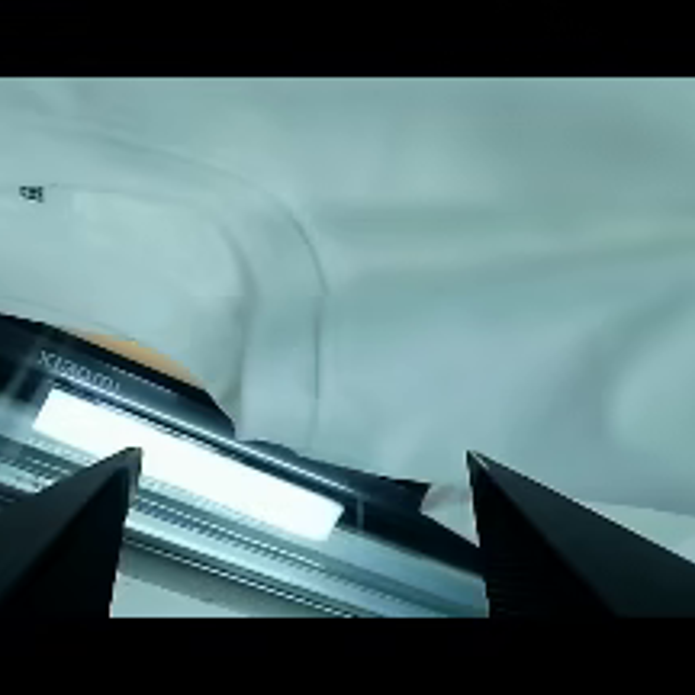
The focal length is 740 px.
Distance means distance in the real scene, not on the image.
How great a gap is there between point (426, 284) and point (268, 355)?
60mm

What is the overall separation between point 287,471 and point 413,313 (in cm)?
7.5

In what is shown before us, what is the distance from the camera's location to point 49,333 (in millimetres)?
246

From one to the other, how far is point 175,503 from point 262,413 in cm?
5.0

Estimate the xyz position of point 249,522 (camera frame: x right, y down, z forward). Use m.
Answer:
(-0.038, 0.067, 0.278)

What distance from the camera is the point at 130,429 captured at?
26.0cm

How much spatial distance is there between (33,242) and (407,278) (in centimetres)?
12.3

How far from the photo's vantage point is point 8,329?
0.799ft

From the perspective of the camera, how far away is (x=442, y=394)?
0.879ft

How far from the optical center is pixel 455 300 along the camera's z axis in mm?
257

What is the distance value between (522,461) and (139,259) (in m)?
0.157

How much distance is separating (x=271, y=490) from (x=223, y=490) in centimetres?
1.8

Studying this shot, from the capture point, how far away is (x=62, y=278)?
9.38 inches

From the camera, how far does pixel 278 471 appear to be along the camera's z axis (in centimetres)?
27.2

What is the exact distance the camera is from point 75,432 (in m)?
0.259

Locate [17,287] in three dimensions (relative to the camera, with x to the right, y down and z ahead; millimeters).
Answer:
(-109, -20, 238)

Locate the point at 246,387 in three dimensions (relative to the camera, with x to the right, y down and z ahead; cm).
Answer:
(-3.6, 1.4, 26.0)

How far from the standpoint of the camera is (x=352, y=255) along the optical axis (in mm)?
251
